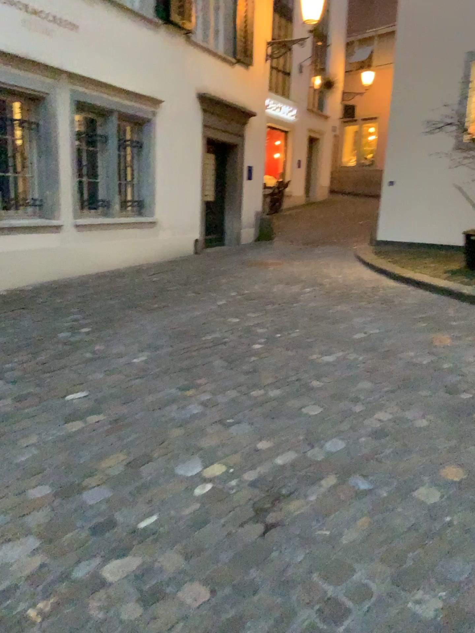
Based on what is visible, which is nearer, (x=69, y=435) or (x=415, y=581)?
(x=415, y=581)

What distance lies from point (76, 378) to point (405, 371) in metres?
2.17

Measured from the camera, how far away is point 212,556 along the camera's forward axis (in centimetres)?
177

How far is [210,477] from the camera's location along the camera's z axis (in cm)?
224

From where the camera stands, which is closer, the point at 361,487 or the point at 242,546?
the point at 242,546

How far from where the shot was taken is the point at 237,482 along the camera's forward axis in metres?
2.21

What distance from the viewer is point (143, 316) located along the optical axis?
4812 mm

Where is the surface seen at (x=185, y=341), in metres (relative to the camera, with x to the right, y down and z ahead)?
(-0.40, 0.25, 4.09)

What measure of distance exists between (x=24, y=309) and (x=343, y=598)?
418 centimetres

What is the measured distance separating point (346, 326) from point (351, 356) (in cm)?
83

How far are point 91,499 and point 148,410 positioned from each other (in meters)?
0.83

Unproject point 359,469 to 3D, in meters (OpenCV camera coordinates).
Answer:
(0.54, 0.71, 2.32)

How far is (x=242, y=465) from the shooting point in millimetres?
2350

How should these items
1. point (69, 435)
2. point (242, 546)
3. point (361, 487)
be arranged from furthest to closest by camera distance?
point (69, 435), point (361, 487), point (242, 546)

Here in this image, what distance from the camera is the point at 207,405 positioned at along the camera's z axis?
2947 mm

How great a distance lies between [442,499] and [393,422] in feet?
2.25

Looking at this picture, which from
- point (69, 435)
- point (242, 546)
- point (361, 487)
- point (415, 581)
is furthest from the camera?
point (69, 435)

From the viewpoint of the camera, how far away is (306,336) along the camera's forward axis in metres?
4.29

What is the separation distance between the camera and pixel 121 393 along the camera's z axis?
3.08 metres

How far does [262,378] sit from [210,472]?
1151 mm

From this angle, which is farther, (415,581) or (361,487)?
(361,487)

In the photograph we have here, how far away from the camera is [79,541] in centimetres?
183

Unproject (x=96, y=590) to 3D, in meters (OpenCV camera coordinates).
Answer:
(-0.43, 0.87, 1.61)
